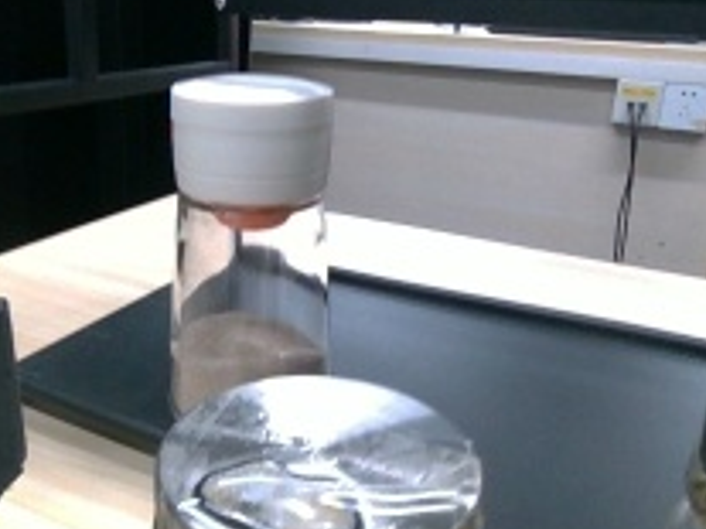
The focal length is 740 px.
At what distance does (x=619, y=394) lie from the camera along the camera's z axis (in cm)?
40.0

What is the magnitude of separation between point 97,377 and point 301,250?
173 millimetres

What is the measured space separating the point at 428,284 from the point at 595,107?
4.695ft

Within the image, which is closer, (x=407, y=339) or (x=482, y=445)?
(x=482, y=445)

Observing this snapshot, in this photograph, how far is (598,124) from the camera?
1.843 metres

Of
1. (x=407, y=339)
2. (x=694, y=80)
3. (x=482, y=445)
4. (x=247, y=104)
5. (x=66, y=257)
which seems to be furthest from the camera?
(x=694, y=80)

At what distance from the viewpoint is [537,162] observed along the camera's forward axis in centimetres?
192.2

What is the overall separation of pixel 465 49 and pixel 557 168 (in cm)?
38.3

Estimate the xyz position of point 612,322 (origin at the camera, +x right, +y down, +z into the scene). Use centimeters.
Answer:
(16.0, 3.6, 47.5)

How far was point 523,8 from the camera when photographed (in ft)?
1.323

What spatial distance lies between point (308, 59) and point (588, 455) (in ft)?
6.316

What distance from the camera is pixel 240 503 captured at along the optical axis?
127 mm

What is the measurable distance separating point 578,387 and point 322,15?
26.2 centimetres

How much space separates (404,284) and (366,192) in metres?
1.644

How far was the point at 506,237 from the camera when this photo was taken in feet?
6.548

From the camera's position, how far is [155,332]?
1.501 ft

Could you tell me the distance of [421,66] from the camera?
199.9cm

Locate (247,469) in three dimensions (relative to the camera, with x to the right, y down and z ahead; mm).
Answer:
(-20, 38, 135)

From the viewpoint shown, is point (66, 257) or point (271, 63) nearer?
point (66, 257)

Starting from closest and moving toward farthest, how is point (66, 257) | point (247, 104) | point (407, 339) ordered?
1. point (247, 104)
2. point (407, 339)
3. point (66, 257)

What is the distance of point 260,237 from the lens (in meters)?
0.283

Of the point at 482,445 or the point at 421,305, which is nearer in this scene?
the point at 482,445

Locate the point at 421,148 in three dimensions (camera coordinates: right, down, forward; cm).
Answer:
(18.0, -31.5, 204.8)
